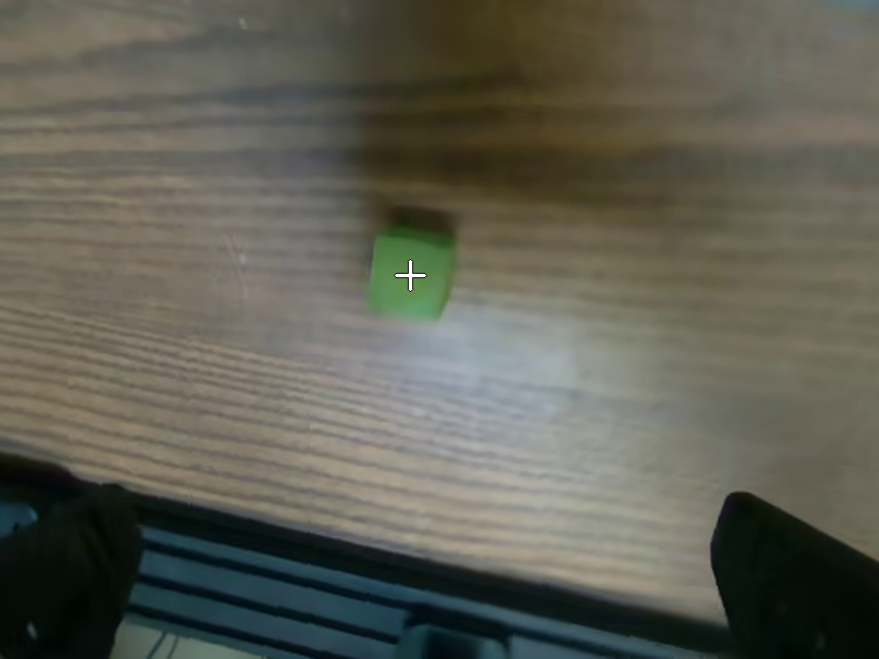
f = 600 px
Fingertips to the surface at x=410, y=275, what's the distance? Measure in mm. 113 mm
